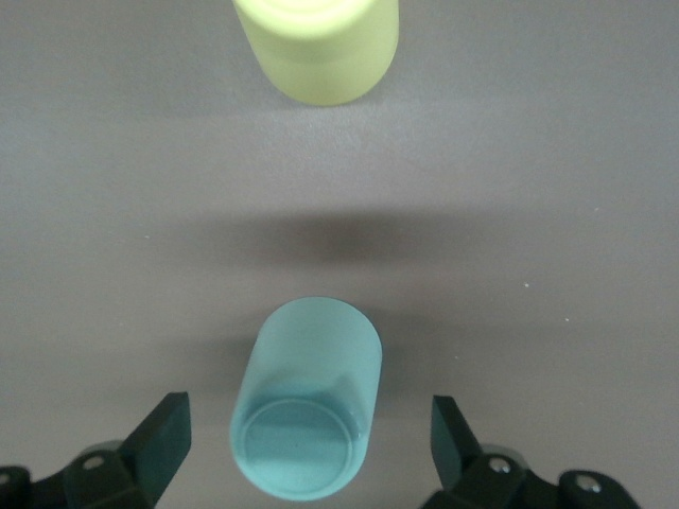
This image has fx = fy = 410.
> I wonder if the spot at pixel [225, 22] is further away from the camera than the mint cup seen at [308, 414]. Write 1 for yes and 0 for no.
1
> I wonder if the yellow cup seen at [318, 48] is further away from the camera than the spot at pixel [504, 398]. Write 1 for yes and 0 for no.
0
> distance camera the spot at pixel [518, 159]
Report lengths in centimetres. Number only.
21.8
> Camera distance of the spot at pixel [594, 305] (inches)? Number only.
9.1
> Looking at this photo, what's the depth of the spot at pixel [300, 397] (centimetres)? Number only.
15.9
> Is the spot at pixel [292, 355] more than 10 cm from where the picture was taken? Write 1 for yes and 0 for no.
1
